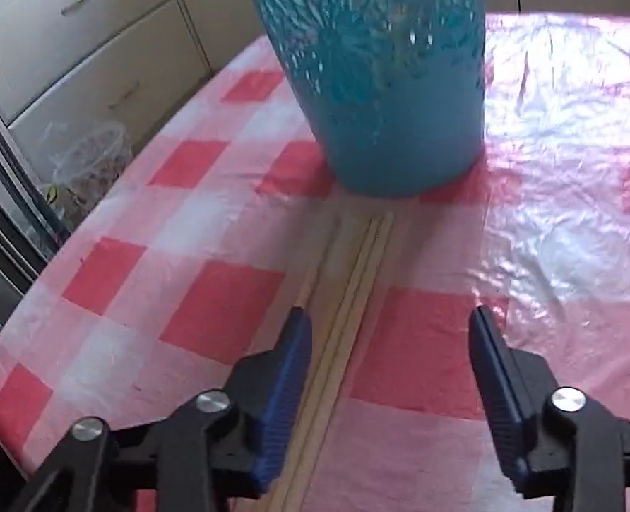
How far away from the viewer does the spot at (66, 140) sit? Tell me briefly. The distance between the lens and the spot at (66, 140) is 37.1in.
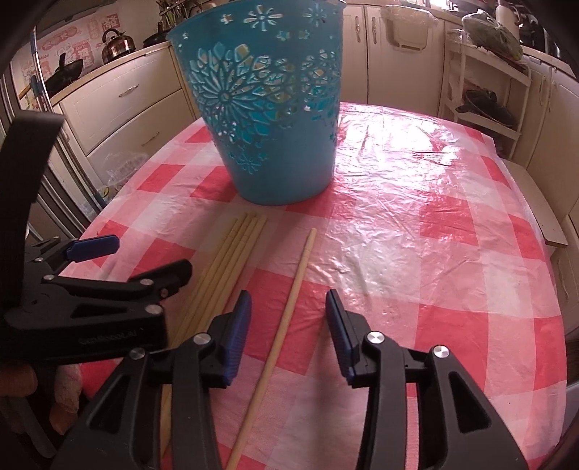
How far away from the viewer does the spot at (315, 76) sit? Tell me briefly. The distance between the lens and the spot at (315, 76) is 4.1in.
